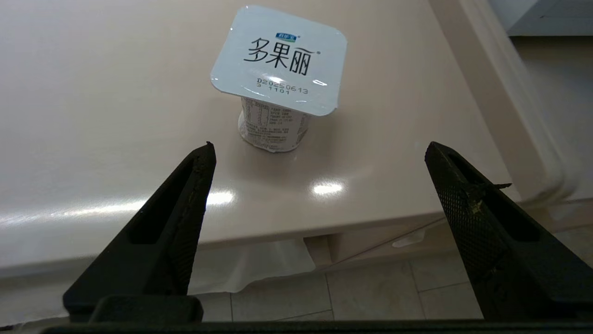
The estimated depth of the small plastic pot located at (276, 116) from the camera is 15.6 cm.
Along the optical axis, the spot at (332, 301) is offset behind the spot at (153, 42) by 78.7 cm.
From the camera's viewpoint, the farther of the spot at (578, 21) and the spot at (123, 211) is the spot at (578, 21).
